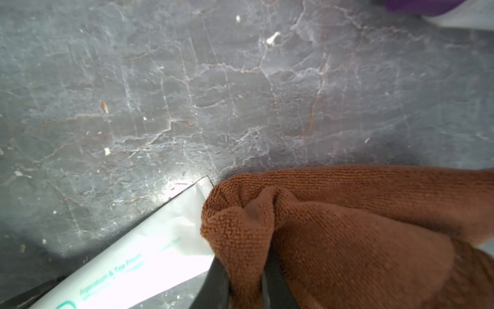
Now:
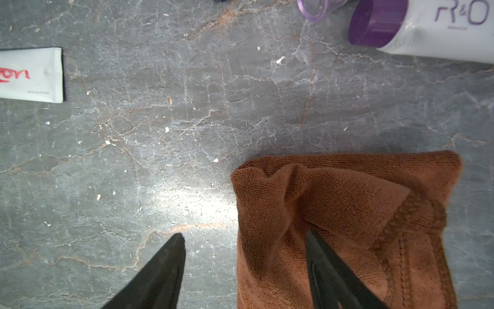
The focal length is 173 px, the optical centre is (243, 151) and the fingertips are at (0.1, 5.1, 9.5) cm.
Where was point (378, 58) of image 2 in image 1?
[420, 33]
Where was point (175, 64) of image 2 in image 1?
[104, 47]
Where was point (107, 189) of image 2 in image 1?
[32, 237]
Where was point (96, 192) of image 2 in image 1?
[18, 242]
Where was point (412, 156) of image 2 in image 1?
[457, 180]
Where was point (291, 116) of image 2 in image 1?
[290, 125]
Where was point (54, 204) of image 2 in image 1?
out of view
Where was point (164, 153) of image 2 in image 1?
[109, 185]
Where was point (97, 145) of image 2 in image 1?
[3, 178]
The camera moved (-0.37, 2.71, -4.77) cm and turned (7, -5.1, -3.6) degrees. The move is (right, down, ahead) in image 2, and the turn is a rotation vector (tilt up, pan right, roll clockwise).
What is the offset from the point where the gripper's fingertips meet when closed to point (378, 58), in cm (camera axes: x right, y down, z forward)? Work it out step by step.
In image 1: (420, 33)
Lens distortion: small
Corrected for the turn = (420, 33) rotated by (-7, 5.1, 3.6) degrees = (447, 64)
Disparity in x = 447 − 378 = 69 px
Pixels from centre = 447 − 243 = 204 px
Depth = (focal length × move right − pixels from centre × move ahead) / disparity = (173 × (-0.37) − 204 × (-4.77)) / 69 = (-64.01 − (-973.08)) / 69 = 909.07 / 69 = 13.2 cm
Right of the camera ≈ 10.3 cm
Down from the camera ≈ -6.6 cm
Offset = (right, down, depth) − fingertips = (10.3, -6.6, 13.2) − (0.1, 5.1, 9.5) = (10.2, -11.7, 3.7) cm
Would the fingertips close on that exact spot? no
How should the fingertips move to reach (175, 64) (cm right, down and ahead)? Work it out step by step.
In image 1: (104, 47)
Lens distortion: small
Corrected for the turn = (104, 47) rotated by (-7, 5.1, 3.6) degrees = (140, 72)
Disparity in x = 140 − 175 = -35 px
Pixels from centre = 140 − 243 = -103 px
Depth = (focal length × move right − pixels from centre × move ahead) / disparity = (173 × (-0.37) − (-103) × (-4.77)) / (-35) = (-64.01 − 491.31) / (-35) = -555.32 / (-35) = 15.9 cm
Right of the camera ≈ -6.2 cm
Down from the camera ≈ -7.4 cm
Offset = (right, down, depth) − fingertips = (-6.2, -7.4, 15.9) − (0.1, 5.1, 9.5) = (-6.3, -12.5, 6.4) cm
Would the fingertips close on that exact spot? no
